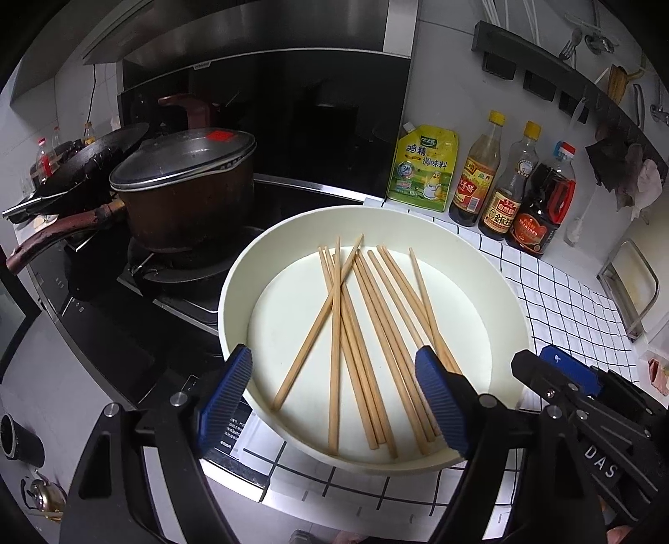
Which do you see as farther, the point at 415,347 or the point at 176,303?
the point at 176,303

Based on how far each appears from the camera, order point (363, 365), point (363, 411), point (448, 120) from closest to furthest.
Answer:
point (363, 411) < point (363, 365) < point (448, 120)

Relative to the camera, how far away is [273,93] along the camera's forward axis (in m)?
0.394

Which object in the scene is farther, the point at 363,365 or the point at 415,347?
the point at 415,347

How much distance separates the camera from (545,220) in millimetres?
356

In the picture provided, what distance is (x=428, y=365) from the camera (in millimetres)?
102

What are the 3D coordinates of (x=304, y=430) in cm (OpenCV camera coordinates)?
(-2.3, 11.7, 17.6)

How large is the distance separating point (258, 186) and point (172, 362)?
0.418m

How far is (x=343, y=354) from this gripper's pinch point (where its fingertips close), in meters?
0.104

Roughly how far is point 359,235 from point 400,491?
0.962ft

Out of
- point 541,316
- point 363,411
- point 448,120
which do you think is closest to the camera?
point 363,411

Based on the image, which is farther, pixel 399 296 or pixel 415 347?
pixel 399 296

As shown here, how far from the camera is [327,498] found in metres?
0.153

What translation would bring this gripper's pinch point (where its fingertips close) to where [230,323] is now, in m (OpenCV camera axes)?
(-0.083, -0.001, 0.063)

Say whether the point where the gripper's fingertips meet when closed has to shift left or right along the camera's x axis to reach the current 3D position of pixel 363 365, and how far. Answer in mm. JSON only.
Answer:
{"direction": "right", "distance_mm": 27}

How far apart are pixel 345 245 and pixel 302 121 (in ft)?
0.944

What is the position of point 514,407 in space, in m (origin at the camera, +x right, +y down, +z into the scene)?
(0.140, 0.098, 0.143)

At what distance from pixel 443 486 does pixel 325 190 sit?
519 millimetres

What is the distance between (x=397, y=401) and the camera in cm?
20.1

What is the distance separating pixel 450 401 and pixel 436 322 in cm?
20.1

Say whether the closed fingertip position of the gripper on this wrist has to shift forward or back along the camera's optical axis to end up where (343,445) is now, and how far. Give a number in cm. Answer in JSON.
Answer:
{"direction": "forward", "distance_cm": 4.0}

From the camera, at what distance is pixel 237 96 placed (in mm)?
412

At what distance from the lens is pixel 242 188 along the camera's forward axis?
0.266 meters

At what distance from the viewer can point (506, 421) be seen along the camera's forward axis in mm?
61

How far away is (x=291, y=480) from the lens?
0.160 meters

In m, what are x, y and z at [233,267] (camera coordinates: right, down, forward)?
(-0.089, -0.012, 0.216)

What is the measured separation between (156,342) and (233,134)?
0.854 ft
